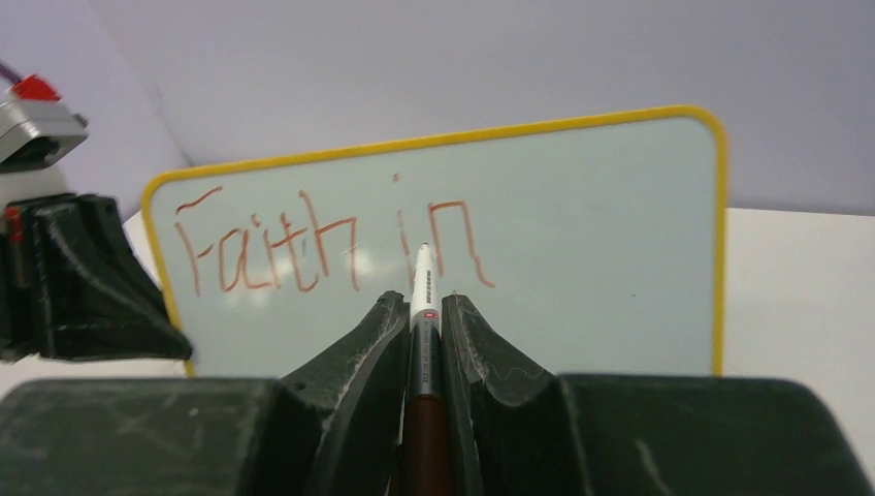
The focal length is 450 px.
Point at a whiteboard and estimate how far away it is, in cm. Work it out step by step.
Pixel: (566, 211)
Edges: (150, 242), (722, 240)
Span in pixels = sqrt((722 - 150)^2 + (242 - 240)^2) = 572 px
Physical span: about 34.8 cm
Depth = focal length * physical span / span in pixels = 450 * 34.8 / 572 = 27.4 cm
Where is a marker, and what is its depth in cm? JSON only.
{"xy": [426, 474], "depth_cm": 8.4}
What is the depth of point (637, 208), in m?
0.25
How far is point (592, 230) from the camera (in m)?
0.26
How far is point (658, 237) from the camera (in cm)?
25.3
